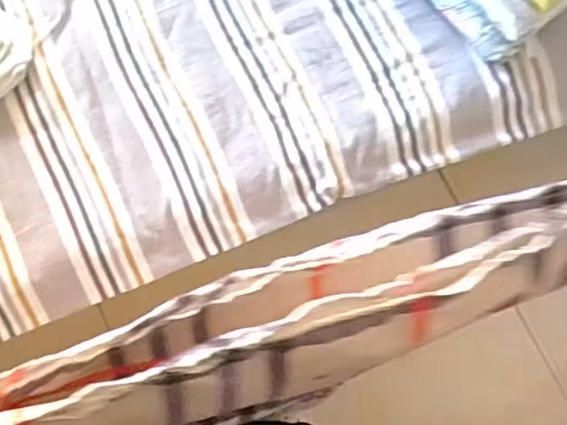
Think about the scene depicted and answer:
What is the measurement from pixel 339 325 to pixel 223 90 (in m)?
0.69

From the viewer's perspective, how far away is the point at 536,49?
3.383ft

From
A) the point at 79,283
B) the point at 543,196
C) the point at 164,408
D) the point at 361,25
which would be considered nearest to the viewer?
the point at 164,408

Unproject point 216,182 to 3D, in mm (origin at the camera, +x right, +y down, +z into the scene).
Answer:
(-104, -45, 916)

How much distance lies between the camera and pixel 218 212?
91.5cm

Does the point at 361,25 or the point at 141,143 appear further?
the point at 361,25

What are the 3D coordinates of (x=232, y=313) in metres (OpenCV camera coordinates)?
(-0.036, 0.068, 0.410)

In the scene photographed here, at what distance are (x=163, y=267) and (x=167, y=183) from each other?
0.415 ft

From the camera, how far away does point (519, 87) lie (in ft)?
3.39

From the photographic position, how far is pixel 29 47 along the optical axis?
91.5 cm

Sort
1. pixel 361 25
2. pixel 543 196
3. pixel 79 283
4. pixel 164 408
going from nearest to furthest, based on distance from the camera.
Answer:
pixel 164 408 < pixel 543 196 < pixel 79 283 < pixel 361 25

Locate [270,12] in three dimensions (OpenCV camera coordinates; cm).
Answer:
(-2.8, -31.0, 99.5)

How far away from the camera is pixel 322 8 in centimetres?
100.7

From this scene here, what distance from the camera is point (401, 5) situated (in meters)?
1.02

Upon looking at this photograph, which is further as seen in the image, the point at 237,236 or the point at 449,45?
the point at 449,45

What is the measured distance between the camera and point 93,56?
3.044 feet

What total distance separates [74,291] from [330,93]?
49.0cm

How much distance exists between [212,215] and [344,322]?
0.61m

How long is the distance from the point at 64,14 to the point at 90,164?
0.25 meters

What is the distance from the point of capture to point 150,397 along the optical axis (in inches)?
11.46

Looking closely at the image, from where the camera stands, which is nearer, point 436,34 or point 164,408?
point 164,408

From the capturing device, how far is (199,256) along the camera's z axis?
2.978 ft

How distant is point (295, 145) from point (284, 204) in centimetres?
8.9
